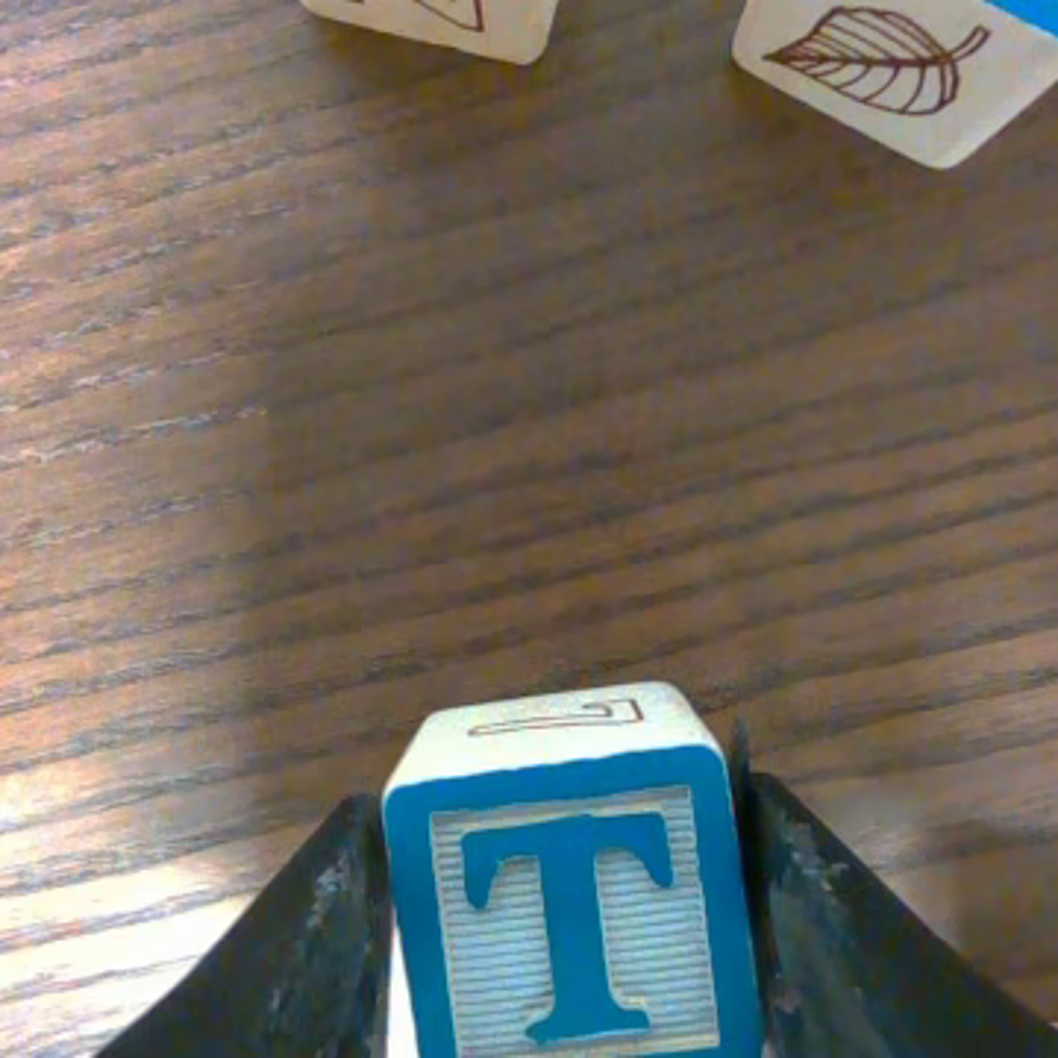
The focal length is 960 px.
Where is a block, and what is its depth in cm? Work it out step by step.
Location: (559, 792)
Opposite edges: (395, 907), (739, 864)
Apparent size = sqrt((739 - 395)^2 + (907 - 864)^2) = 347 px
Actual size: about 2.9 cm
Distance from the camera = focal length * actual size / apparent size = 960 * 2.9 / 347 = 8.0 cm
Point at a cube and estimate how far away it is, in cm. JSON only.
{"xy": [924, 72], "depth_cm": 9.4}
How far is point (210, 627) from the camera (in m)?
0.112
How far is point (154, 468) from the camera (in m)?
0.112
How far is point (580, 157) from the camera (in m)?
0.111
